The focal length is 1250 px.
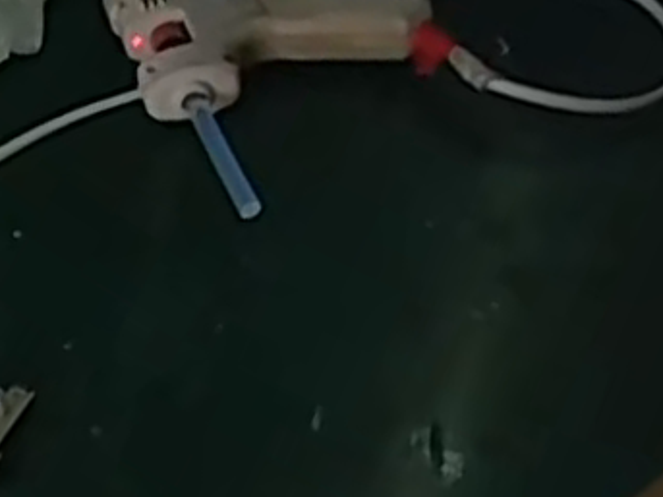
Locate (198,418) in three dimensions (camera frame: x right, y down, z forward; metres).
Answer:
(-0.040, 0.050, 0.367)

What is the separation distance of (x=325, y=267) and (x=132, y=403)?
0.078 meters

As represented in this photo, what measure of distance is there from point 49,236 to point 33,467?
0.303 ft

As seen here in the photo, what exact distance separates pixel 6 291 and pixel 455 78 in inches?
6.90

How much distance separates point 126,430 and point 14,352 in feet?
0.156

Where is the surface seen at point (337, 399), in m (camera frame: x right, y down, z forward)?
(0.001, 0.045, 0.376)

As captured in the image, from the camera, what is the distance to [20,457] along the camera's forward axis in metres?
0.359

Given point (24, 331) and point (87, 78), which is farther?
point (87, 78)

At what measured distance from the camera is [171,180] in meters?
0.432

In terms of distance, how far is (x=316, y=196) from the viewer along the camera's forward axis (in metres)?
0.423

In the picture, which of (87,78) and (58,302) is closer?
(58,302)

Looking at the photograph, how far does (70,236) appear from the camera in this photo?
42.0 cm

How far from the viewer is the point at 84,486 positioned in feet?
1.153

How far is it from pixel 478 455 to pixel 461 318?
52mm

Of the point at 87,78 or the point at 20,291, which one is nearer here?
the point at 20,291

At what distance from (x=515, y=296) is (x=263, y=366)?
81 millimetres

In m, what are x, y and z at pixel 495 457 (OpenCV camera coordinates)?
(0.045, 0.058, 0.356)

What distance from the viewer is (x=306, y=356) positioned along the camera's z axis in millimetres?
385

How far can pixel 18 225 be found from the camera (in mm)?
421

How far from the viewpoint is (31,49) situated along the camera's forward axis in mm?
482

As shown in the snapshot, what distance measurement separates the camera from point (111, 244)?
1.370 feet
